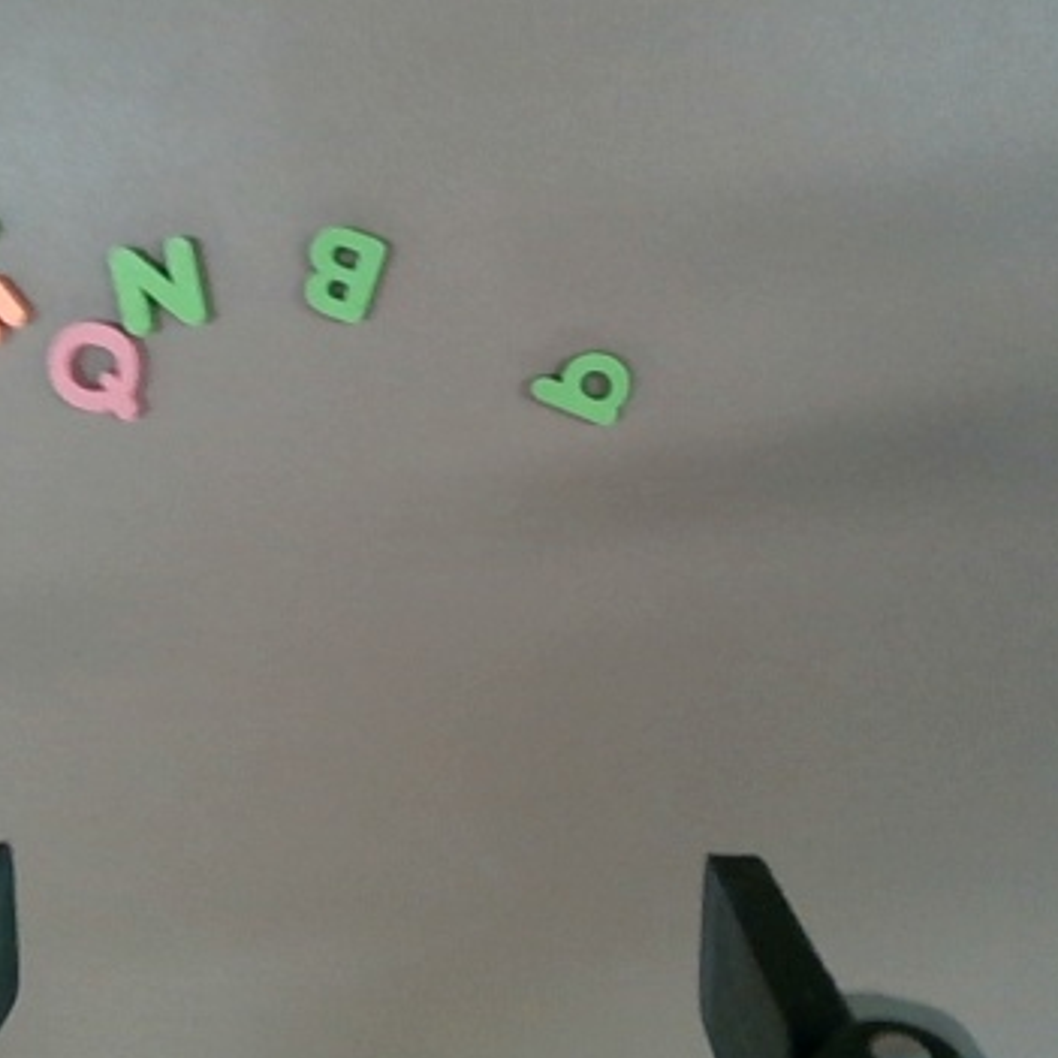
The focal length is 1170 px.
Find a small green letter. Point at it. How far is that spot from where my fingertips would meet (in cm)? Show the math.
Where the fingertips would meet: at (361, 910), depth ≈ 16.4 cm
Small green letter: at (348, 257), depth ≈ 42.0 cm
Ahead = object depth - fingertip depth = 42.0 - 16.4 = 25.6 cm
Right of the fingertips ≈ -2.1 cm
Down from the fingertips ≈ -13.8 cm
Total distance = √(ahead² + right² + down²) = √(25.6² + (-2.1)² + (-13.8)²) = 29.2 cm
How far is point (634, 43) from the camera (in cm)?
40.3
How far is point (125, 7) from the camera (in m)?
0.400
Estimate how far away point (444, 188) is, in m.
0.415
